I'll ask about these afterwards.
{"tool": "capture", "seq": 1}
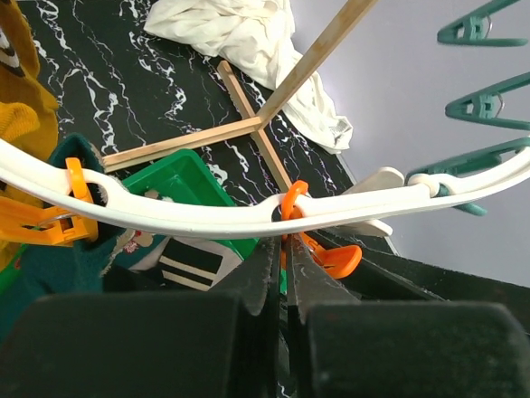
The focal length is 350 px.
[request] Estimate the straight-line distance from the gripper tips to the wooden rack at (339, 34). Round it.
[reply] Close to 36cm.
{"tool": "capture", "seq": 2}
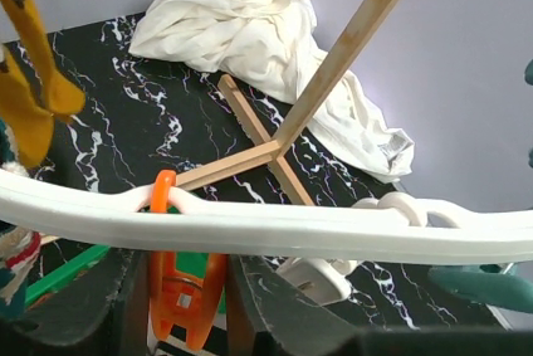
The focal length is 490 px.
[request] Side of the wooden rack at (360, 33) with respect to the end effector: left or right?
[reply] Right for the wooden rack at (360, 33).
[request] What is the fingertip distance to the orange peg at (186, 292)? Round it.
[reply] Roughly 2cm.
